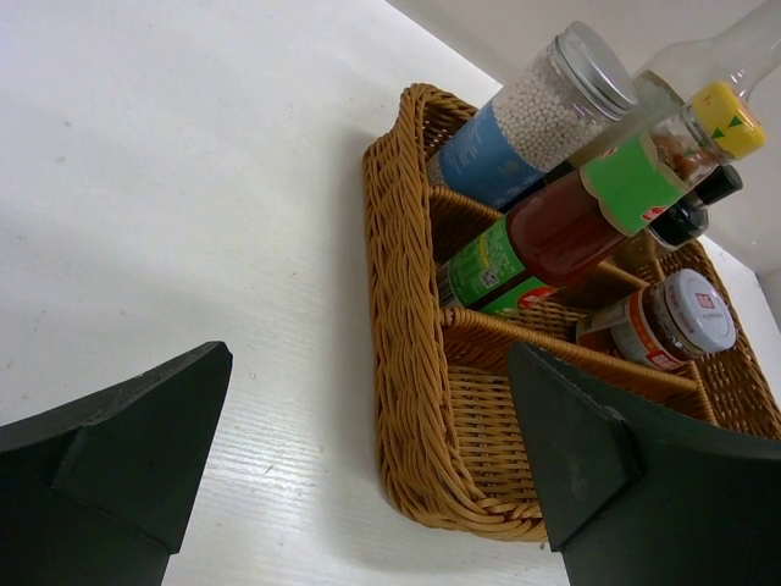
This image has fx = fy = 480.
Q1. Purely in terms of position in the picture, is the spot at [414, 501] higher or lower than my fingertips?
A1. In the picture, the spot at [414, 501] appears lower than the fingertips.

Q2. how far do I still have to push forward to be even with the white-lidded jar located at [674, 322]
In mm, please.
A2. 111mm in the pointing direction.

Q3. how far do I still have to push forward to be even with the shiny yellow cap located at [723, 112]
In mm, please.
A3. 93mm in the pointing direction.

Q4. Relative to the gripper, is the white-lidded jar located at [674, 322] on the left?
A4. nope

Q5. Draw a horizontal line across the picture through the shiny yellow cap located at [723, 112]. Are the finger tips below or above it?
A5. The finger tips appear below the shiny yellow cap located at [723, 112] in the picture.

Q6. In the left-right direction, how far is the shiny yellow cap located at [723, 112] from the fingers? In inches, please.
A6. 5.5in right, roughly.

